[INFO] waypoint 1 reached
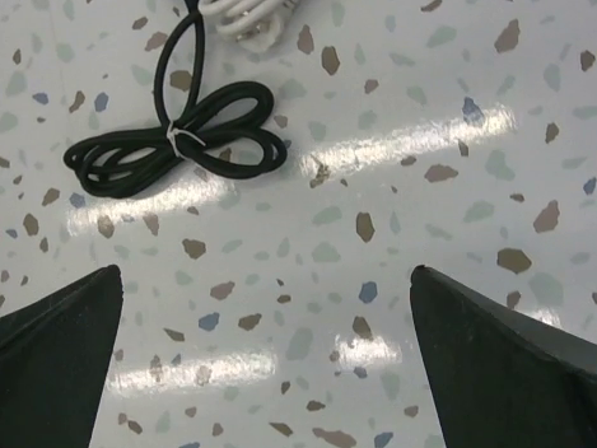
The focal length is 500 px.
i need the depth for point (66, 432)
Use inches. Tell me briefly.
Roughly 4.3in.
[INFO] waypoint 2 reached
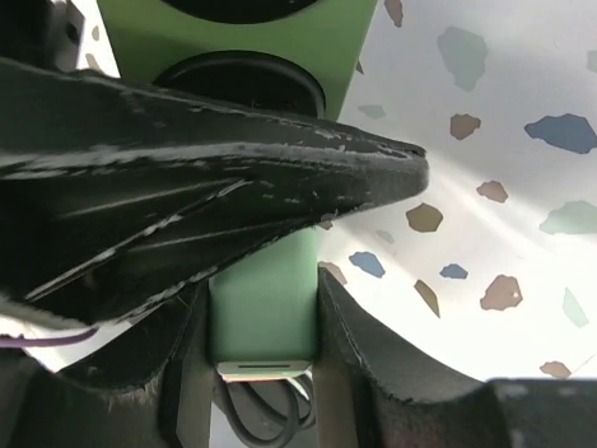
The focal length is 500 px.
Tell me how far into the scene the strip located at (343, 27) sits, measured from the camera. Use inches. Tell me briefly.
3.6in or so.
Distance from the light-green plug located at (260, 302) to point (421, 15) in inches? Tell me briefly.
My estimate is 4.2in.
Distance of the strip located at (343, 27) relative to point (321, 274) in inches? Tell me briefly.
My estimate is 2.6in.
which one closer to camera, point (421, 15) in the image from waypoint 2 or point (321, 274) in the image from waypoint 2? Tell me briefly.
Pretty sure it's point (321, 274) in the image from waypoint 2.
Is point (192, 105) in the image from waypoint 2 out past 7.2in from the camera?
no
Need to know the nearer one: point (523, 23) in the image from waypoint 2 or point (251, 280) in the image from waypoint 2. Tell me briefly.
Closer: point (251, 280) in the image from waypoint 2
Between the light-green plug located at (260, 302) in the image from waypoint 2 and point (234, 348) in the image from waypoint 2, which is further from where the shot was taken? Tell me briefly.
My answer is the light-green plug located at (260, 302) in the image from waypoint 2.
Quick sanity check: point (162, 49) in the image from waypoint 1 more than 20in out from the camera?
no
